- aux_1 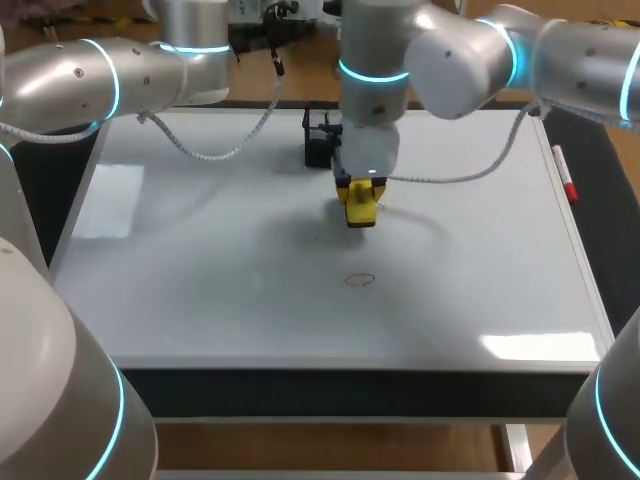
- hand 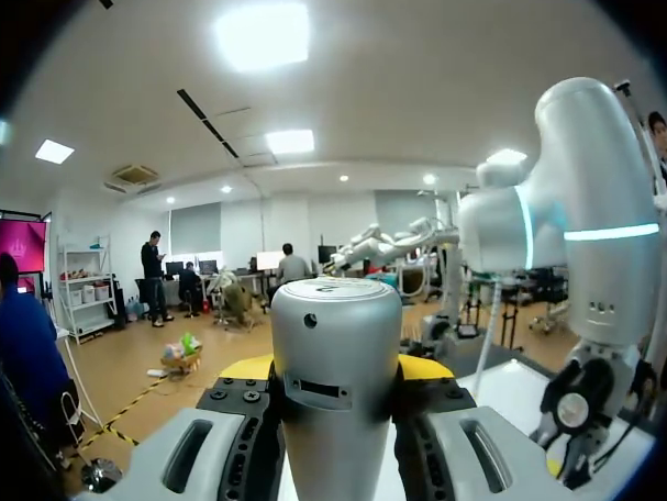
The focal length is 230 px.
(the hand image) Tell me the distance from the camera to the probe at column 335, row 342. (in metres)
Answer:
about 0.07 metres
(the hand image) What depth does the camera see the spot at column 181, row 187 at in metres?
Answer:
about 3.58 metres
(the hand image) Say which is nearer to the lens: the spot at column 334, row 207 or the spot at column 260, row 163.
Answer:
the spot at column 260, row 163
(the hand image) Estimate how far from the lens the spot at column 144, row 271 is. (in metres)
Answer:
about 3.15 metres
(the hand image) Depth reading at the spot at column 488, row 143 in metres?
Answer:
about 2.72 metres
